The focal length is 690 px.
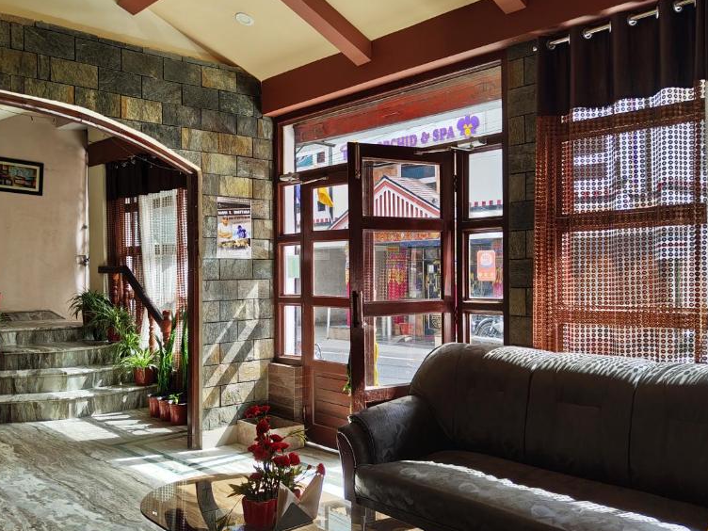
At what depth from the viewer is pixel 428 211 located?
4323 mm

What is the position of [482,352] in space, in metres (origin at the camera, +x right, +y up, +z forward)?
(0.66, -0.44, 3.53)

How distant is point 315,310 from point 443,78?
77.4 inches

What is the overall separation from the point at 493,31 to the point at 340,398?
2.69 meters

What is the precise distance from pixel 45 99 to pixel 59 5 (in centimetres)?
63

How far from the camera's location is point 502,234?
4.09m

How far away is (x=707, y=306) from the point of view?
309 centimetres

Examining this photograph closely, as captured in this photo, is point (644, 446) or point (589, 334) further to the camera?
point (589, 334)

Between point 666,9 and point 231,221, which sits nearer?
point 666,9

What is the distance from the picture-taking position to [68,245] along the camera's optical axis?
831cm

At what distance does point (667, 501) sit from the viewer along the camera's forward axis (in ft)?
8.55

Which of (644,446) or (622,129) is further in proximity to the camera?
(622,129)

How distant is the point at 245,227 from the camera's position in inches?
208

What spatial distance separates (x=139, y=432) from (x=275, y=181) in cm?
235

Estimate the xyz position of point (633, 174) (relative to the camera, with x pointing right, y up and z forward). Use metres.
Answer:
(1.34, 0.44, 3.32)

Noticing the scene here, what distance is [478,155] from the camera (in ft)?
13.9

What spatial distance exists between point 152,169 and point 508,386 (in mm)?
5295

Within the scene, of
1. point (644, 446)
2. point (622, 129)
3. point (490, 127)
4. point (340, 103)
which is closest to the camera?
point (644, 446)

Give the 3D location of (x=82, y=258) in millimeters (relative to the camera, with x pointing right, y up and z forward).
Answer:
(-3367, 88, 8415)

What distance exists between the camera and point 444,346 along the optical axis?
3.74 m

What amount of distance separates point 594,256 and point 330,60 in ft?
7.67

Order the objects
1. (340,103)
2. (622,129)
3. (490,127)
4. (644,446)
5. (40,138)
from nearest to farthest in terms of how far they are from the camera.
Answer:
(644,446), (622,129), (490,127), (340,103), (40,138)

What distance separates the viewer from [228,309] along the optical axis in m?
5.18
